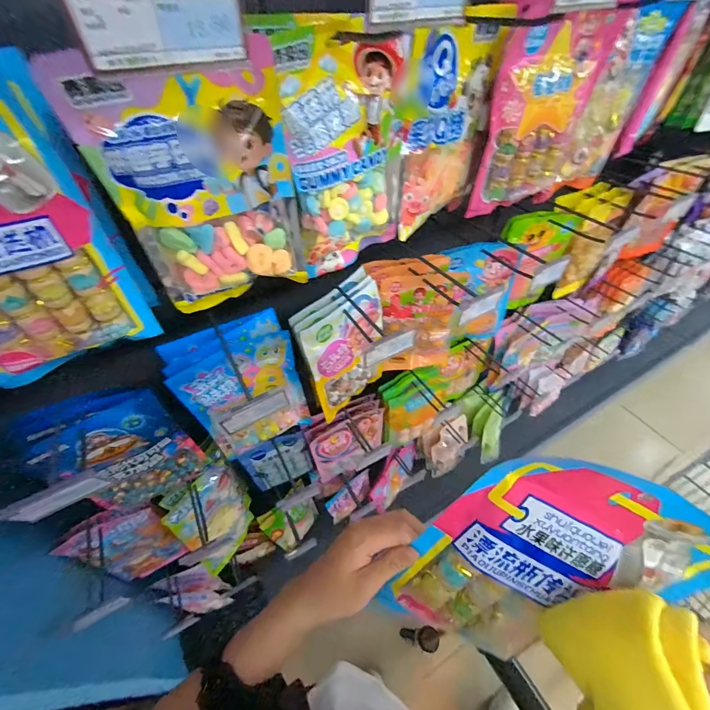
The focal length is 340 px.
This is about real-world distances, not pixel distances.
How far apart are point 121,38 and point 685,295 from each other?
6.095ft

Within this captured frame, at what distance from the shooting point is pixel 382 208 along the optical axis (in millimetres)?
449

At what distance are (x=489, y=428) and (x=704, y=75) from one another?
939 millimetres

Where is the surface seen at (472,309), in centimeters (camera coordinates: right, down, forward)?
(17.1, -6.6, 49.2)

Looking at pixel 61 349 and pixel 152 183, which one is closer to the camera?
pixel 152 183

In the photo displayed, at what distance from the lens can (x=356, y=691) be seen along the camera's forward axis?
0.43m

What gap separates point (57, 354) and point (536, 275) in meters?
0.63

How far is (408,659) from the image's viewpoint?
108.2 cm

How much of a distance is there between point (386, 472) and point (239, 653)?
758mm

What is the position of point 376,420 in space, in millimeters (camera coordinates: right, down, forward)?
(51, 151, 788)

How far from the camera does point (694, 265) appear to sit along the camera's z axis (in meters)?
1.11

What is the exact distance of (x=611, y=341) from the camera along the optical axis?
4.094 ft

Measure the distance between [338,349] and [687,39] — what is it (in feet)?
2.43

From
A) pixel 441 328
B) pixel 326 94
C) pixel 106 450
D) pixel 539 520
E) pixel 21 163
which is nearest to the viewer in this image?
pixel 539 520

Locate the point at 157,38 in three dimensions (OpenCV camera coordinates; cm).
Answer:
(-10.0, -16.0, 17.1)

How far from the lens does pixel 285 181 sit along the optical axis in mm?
343

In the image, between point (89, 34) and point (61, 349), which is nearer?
point (89, 34)

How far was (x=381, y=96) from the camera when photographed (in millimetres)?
356

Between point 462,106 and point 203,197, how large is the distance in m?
0.34

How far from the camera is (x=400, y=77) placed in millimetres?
353

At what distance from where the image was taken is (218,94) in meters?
0.28

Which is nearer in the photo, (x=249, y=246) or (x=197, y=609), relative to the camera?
(x=249, y=246)

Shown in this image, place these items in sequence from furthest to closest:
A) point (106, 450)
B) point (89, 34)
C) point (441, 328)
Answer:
point (441, 328), point (106, 450), point (89, 34)
